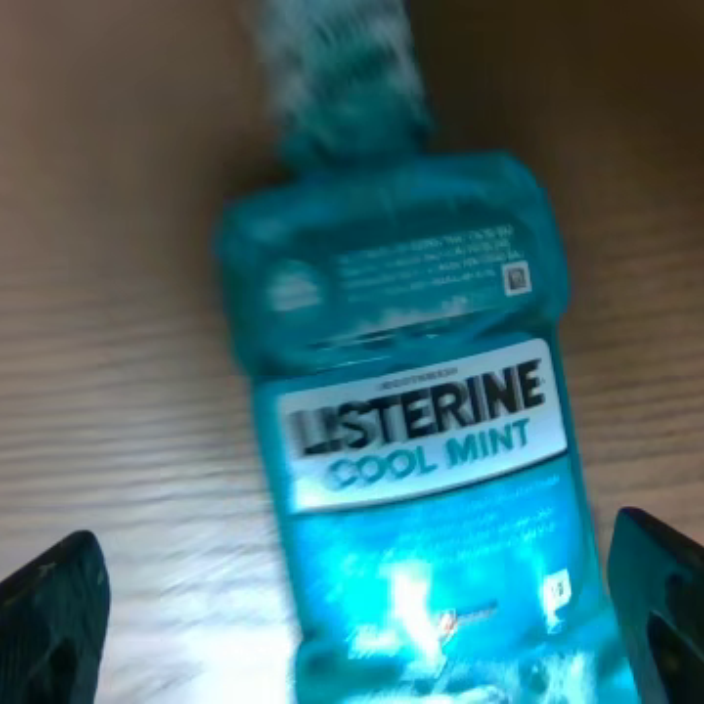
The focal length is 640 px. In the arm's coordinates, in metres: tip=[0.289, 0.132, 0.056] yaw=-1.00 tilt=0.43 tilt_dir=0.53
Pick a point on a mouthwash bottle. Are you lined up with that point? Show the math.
Mouthwash bottle: at (396, 392)
Where the gripper would land: (338, 521)
Gap right in the image ≈ 0.011 m
Gap up in the image ≈ 0.026 m
Image right, in the arm's axes = (cos(yaw), sin(yaw)) = (cos(-1.00), sin(-1.00)) = (0.540, -0.841)
Image up, in the arm's axes = (-sin(yaw), cos(yaw)) = (0.841, 0.540)
Move = gap right × image right + gap up × image up = 0.011 × (0.540, -0.841) + 0.026 × (0.841, 0.540) = (0.028, 0.005) m
Target = tip + move = (0.289, 0.132) + (0.028, 0.005) = (0.317, 0.137) m
Length of the move = √(0.028² + 0.005²) = 0.028 m
Lined up (within 0.02 m)? 0.028 ≥ 0.02, so no
